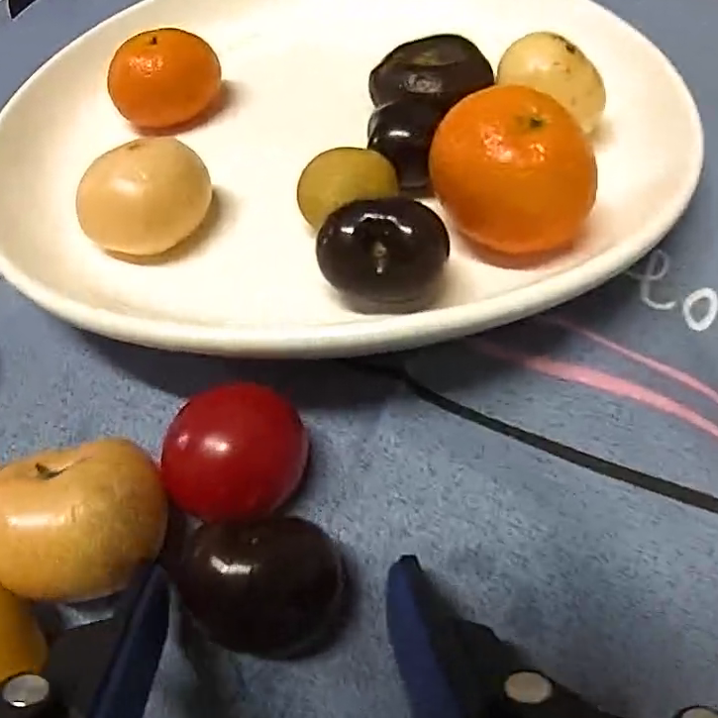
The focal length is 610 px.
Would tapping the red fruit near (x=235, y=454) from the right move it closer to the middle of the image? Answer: no
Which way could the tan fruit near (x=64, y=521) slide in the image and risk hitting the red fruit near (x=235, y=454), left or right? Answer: right
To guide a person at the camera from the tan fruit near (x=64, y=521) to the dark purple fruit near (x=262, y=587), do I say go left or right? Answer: right
